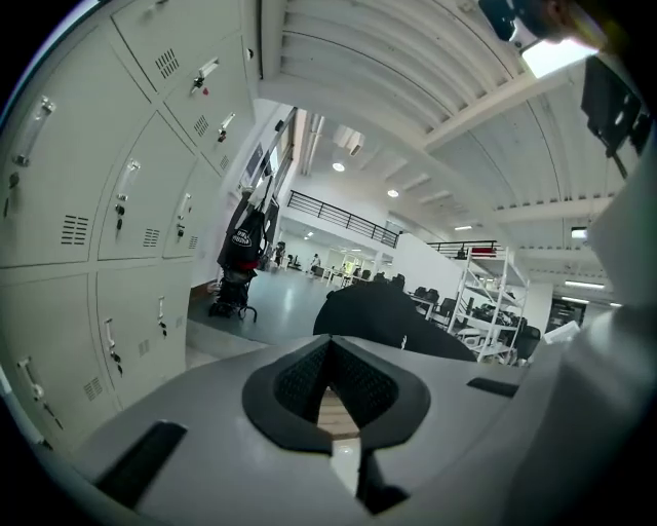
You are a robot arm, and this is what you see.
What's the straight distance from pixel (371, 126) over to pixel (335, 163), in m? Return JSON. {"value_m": 5.43}
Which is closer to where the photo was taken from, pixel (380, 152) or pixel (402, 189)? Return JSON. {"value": "pixel (380, 152)"}
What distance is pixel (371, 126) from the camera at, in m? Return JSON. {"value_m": 1.32}
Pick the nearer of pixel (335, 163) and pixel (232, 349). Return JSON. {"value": "pixel (232, 349)"}
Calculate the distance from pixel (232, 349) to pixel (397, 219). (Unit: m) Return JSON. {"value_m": 8.24}
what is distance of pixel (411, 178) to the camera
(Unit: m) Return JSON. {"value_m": 6.23}
